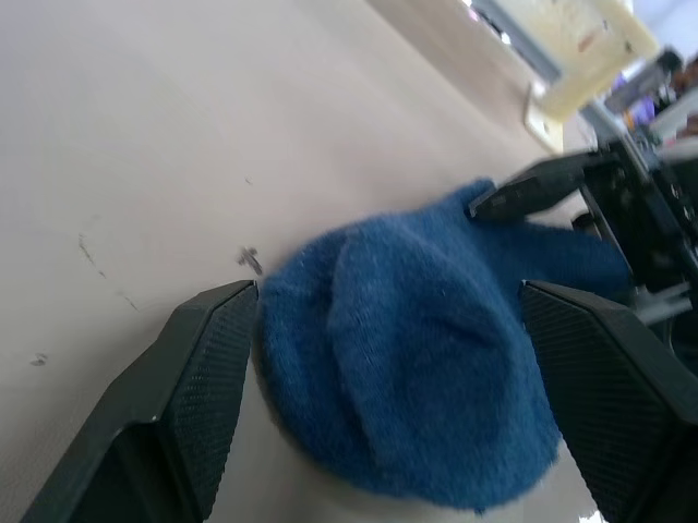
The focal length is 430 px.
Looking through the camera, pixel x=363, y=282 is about 0.11 m away.
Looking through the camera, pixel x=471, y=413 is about 0.10 m away.
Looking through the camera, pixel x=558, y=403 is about 0.09 m away.
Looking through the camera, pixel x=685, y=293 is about 0.17 m away.
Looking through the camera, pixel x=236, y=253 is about 0.12 m away.
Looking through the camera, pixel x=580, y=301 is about 0.08 m away.
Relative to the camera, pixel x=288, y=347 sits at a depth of 0.10 m.
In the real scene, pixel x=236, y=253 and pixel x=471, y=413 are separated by 0.07 m, point to point.
